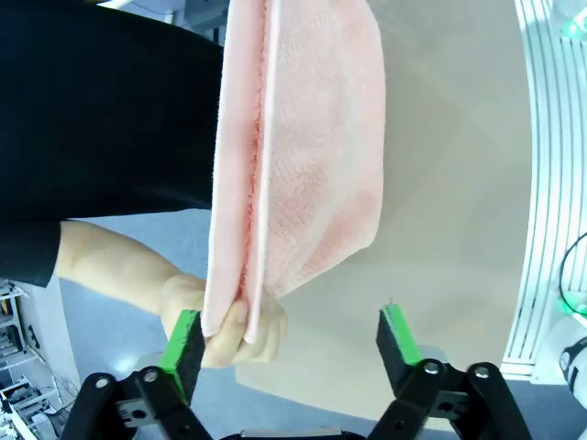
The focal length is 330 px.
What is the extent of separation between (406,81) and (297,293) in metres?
0.471

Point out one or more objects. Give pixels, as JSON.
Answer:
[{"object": "towel", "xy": [313, 137]}]

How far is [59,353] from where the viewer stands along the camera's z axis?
2.966 m

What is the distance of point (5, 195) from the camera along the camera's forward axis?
1.063ft

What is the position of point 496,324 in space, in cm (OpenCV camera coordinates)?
(38.0, 18.5, 52.3)

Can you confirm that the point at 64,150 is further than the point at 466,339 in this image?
No

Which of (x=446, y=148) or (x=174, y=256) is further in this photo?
(x=174, y=256)

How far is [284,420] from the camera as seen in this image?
178.6 centimetres

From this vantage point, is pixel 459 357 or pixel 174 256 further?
pixel 174 256

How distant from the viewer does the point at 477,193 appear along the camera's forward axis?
0.522m

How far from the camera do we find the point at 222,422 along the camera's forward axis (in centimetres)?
200.5

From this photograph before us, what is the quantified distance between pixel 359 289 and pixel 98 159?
0.511 m

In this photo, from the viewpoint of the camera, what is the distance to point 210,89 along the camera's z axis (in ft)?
1.993

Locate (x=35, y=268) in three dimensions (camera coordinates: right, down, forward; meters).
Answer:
(-0.366, 0.060, 0.373)

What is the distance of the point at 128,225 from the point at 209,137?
1.819m

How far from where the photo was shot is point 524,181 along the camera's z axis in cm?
48.3

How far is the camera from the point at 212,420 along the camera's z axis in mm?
2046

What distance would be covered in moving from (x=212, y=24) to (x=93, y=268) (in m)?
1.327
